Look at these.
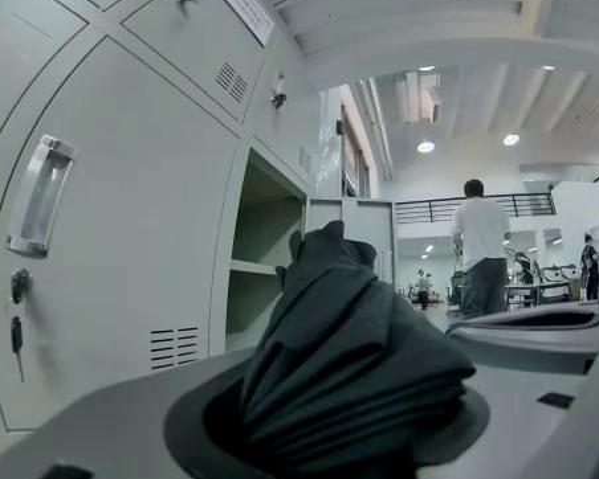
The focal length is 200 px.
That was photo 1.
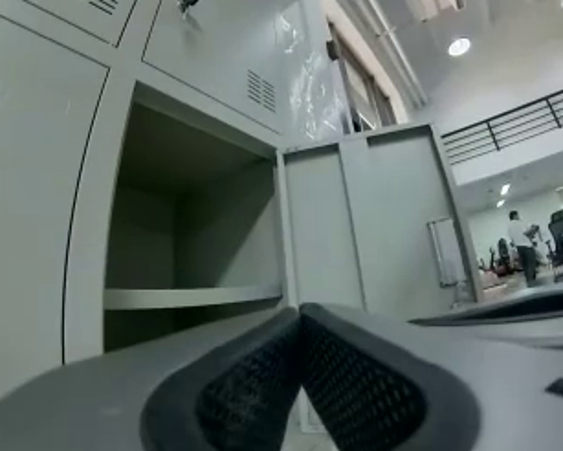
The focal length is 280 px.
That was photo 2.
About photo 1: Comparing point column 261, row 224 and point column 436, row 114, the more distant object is point column 436, row 114.
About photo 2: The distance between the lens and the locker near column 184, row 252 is 65.8 cm.
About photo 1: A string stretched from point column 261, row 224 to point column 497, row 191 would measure 657.7 cm.
